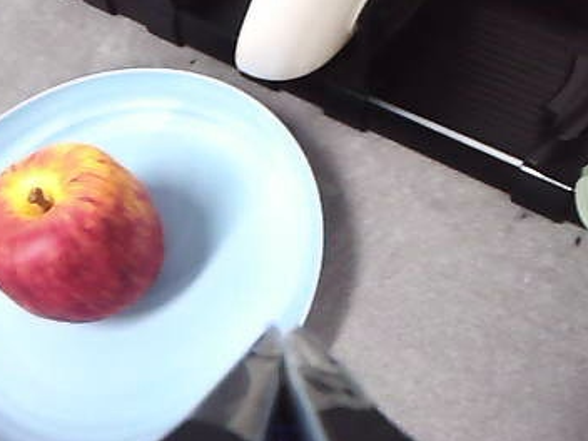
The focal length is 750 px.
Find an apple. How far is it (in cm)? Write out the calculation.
Pixel: (64, 228)
Endpoints: (24, 159), (114, 312)
Span in pixels = sqrt((114 - 24)^2 + (312 - 159)^2) = 178 px
Physical span ≈ 7.3 cm
Distance = focal length * physical span / span in pixels = 750 * 7.3 / 178 = 30.8 cm
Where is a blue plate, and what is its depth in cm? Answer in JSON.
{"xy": [34, 400], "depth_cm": 32.4}
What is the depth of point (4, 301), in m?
0.350
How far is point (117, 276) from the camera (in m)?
0.301
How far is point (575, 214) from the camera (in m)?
0.317
